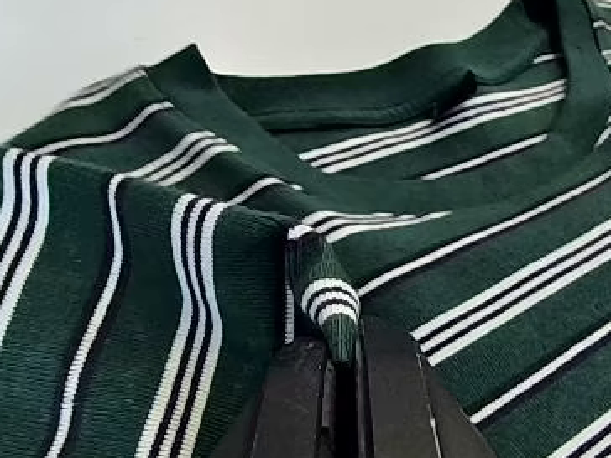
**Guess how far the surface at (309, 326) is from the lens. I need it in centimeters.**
9.5 cm

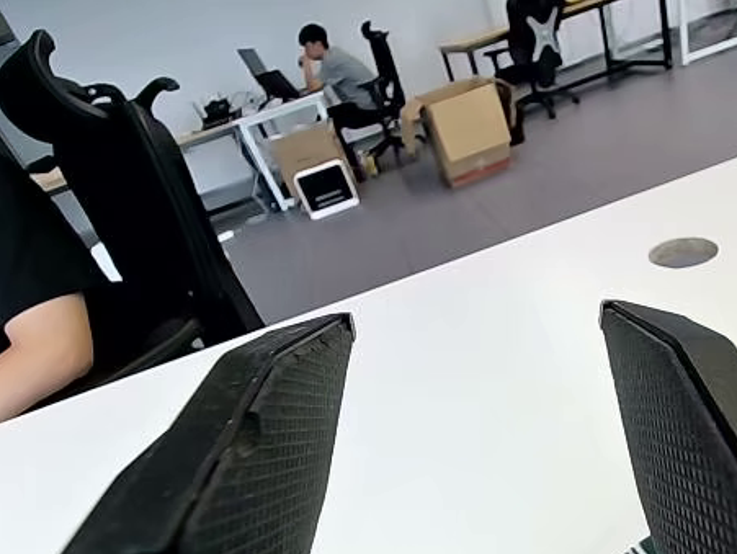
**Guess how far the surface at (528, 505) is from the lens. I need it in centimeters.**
23.5 cm

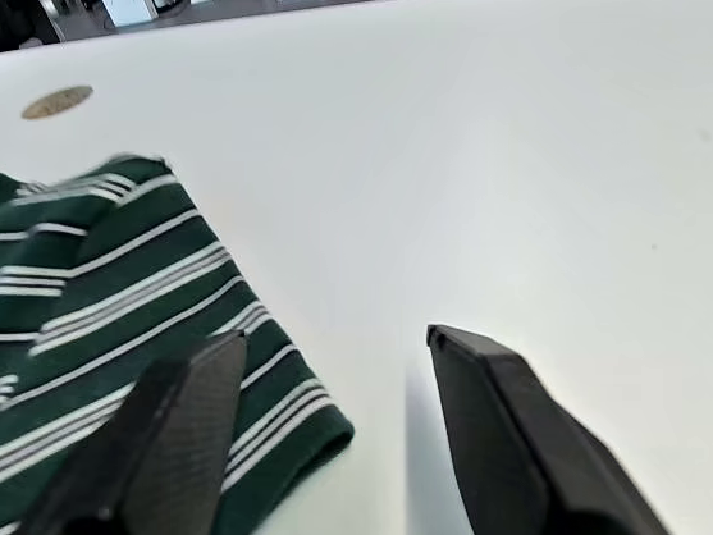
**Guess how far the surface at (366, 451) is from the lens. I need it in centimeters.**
9.9 cm

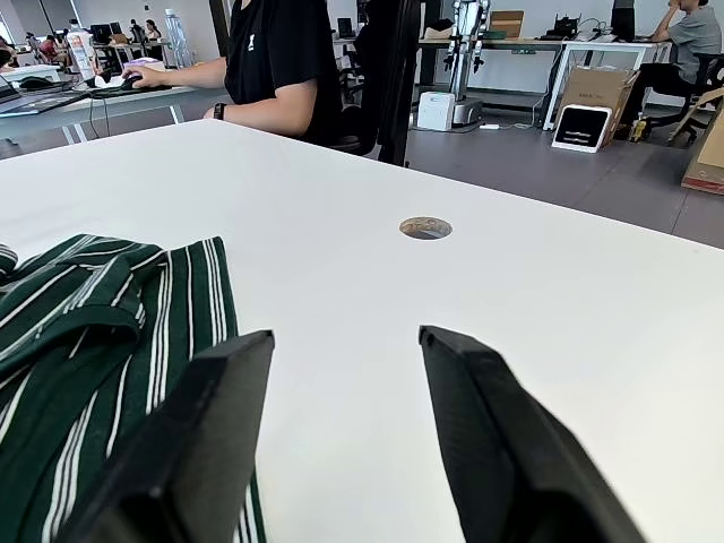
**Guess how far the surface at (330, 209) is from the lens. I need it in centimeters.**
36.8 cm

